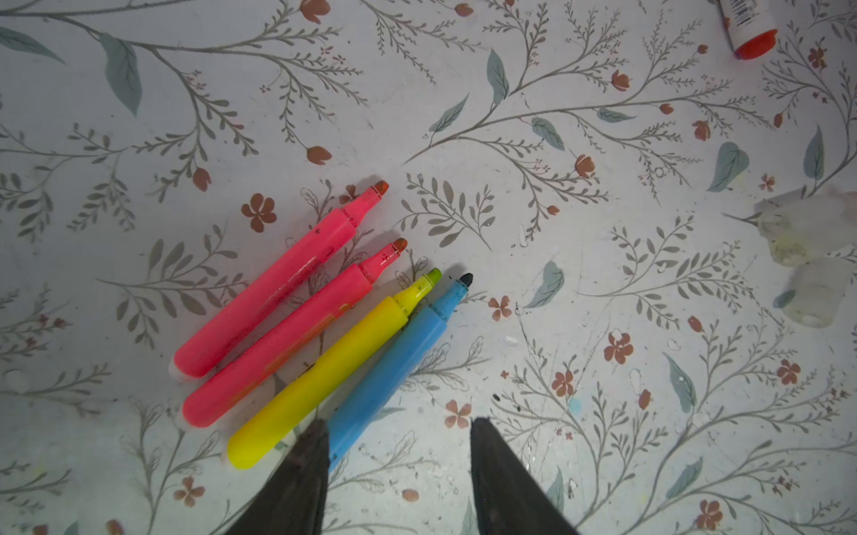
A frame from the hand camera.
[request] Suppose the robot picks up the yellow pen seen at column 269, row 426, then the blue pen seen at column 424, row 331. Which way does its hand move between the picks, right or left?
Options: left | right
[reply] right
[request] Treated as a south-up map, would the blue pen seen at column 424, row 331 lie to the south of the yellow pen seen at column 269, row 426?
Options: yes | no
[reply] yes
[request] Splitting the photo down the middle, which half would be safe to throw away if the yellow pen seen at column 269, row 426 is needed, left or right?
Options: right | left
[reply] right
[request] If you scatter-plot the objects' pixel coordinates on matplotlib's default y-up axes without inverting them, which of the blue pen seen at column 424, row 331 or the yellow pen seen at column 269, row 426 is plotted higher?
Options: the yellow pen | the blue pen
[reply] the yellow pen
